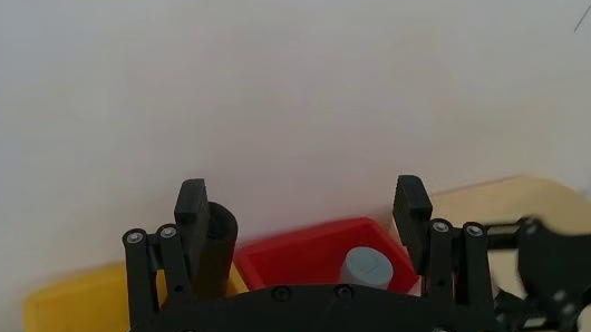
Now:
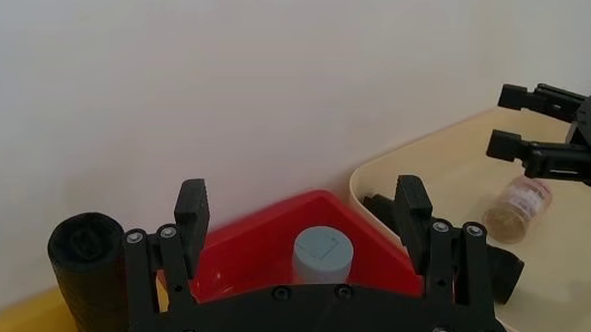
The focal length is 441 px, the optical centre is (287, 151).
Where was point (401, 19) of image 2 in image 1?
[461, 89]
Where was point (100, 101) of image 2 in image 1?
[229, 120]
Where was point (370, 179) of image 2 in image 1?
hidden
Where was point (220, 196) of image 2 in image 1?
[289, 207]
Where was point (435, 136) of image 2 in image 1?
[469, 189]
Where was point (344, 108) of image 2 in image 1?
[400, 153]
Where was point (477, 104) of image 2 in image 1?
[510, 167]
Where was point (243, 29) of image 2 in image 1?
[341, 81]
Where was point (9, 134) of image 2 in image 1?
[162, 133]
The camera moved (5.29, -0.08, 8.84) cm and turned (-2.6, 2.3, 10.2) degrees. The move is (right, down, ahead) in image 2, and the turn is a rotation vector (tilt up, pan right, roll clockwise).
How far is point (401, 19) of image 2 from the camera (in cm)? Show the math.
In image 1: (461, 89)
Lens distortion: small
Without the rotation = (461, 89) rotated by (2.6, -2.3, -10.2) degrees = (427, 41)
Shift in x = 427 - 401 = 26 px
Pixels from centre = 427 - 287 = 140 px
Depth = (focal length * move right - pixels from centre * move ahead) / shift = (441 * 5.29 - 140 * 8.84) / 26 = (2332.89 - 1237.6) / 26 = 1095.29 / 26 = 42.1 cm
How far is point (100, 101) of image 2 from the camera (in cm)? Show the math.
In image 1: (229, 120)
Lens distortion: small
Without the rotation = (229, 120) rotated by (2.6, -2.3, -10.2) degrees = (204, 112)
Shift in x = 204 - 100 = 104 px
Pixels from centre = 204 - 287 = -83 px
Depth = (focal length * move right - pixels from centre * move ahead) / shift = (441 * 5.29 - (-83) * 8.84) / 104 = (2332.89 - (-733.72)) / 104 = 3066.61 / 104 = 29.5 cm
